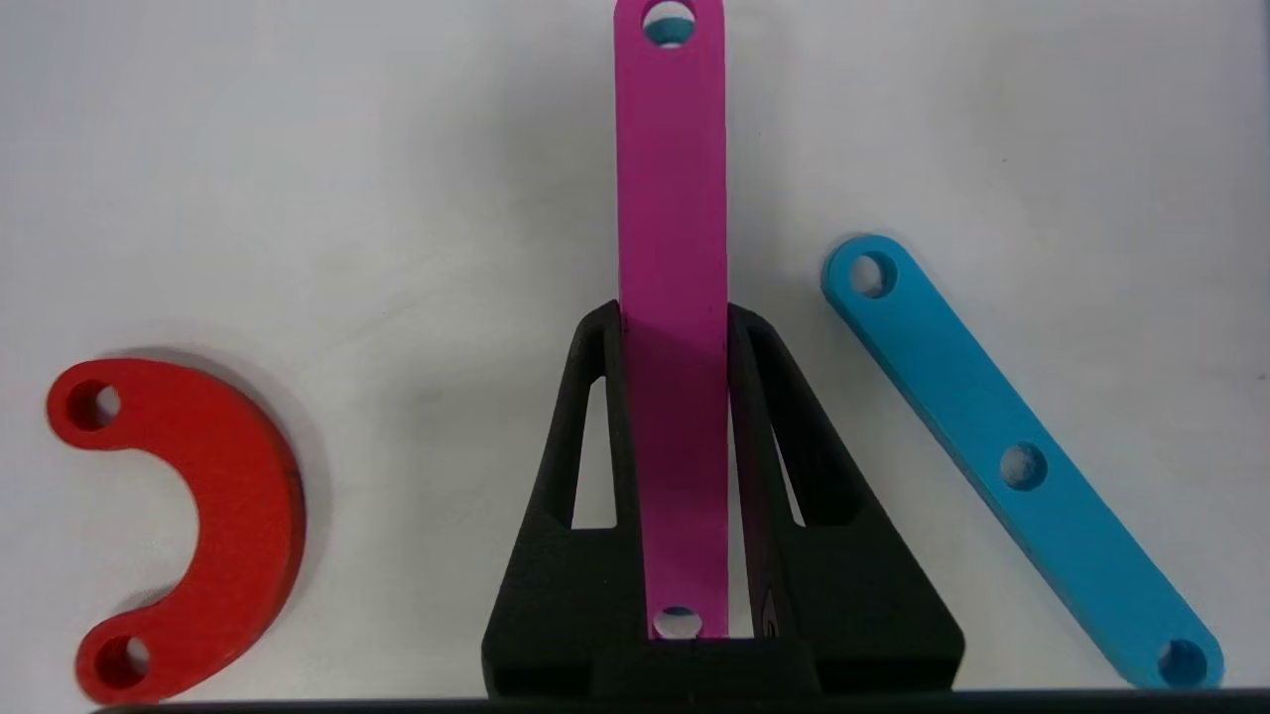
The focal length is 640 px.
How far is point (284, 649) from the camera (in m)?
0.13
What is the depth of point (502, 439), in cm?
13.3
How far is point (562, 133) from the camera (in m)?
0.14
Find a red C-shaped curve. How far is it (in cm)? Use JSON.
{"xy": [187, 419], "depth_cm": 12.5}
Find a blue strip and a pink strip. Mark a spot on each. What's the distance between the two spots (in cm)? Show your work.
Blue strip: at (1153, 638), depth ~ 12.6 cm
Pink strip: at (672, 132), depth ~ 10.9 cm
Difference in the image plane ~ 13.6 cm
Depth difference = 12.6 - 10.9 = 1.7 cm
Distance = sqrt(difference in the image plane**2 + depth difference**2) = sqrt(13.6**2 + 1.7**2) = 13.7 cm
